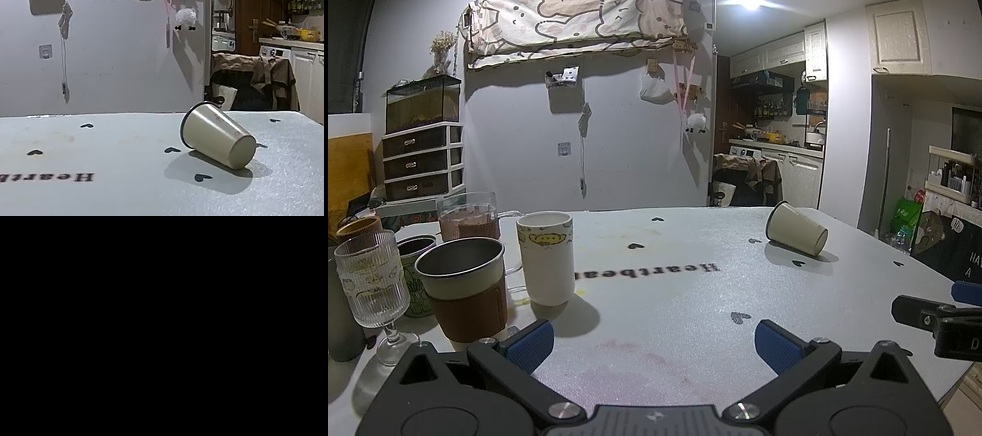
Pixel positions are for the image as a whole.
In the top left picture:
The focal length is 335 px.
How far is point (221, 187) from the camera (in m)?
0.43
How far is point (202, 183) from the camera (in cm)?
44.8
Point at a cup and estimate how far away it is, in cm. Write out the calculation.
Position in the image: (219, 141)
Edges: (208, 157), (229, 116)
Size in pixels = √((229 − 208)² + (157 − 116)²) = 46 px
True size ≈ 7.0 cm
Depth = focal length × true size / size in pixels = 335 × 7.0 / 46 = 51.0 cm
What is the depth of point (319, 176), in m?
0.46
